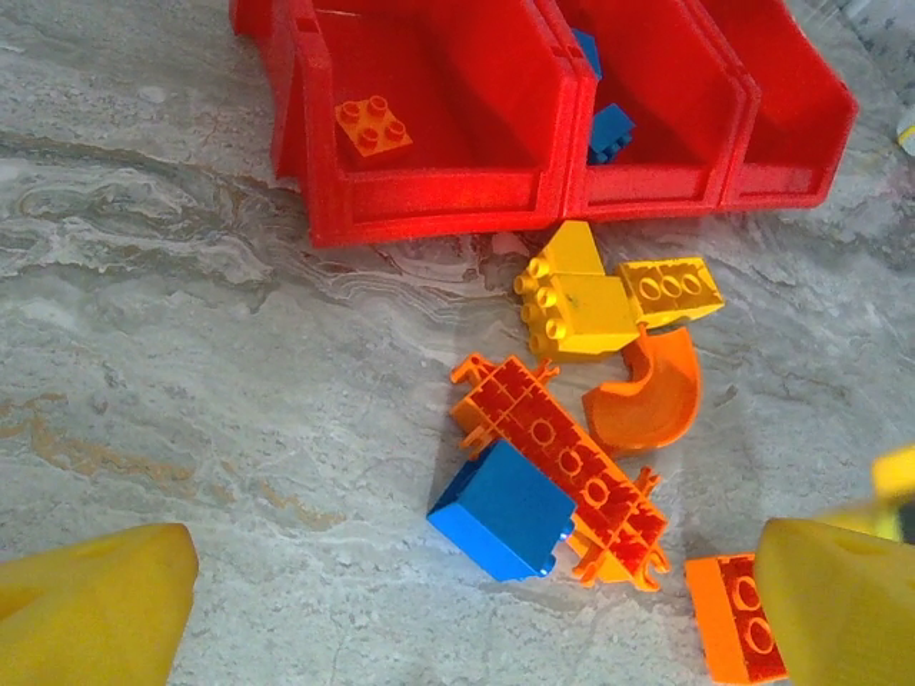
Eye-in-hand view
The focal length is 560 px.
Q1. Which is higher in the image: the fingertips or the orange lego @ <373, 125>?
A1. In the image, the orange lego @ <373, 125> appears higher than the fingertips.

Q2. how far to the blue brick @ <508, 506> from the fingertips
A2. Roughly 10.8 centimeters.

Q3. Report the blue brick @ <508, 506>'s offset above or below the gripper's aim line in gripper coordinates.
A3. You'd move 6.5 centimeters down.

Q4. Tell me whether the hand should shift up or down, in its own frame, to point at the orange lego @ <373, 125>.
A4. It's up in the gripper's frame.

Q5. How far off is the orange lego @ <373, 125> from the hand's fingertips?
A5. Around 23.9 centimeters to the orange lego @ <373, 125>.

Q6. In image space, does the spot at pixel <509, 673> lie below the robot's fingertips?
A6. Yes.

